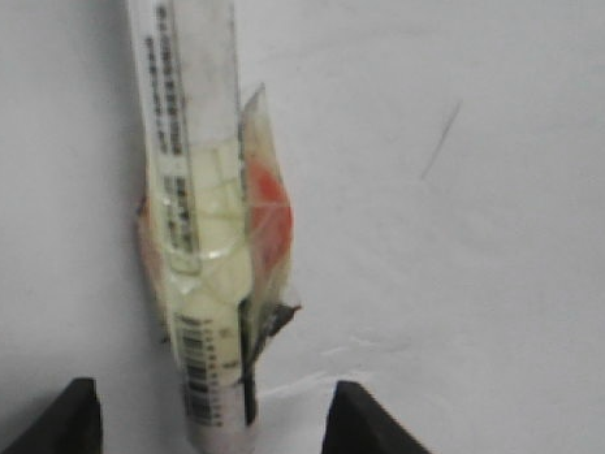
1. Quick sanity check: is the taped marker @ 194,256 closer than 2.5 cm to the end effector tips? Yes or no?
No
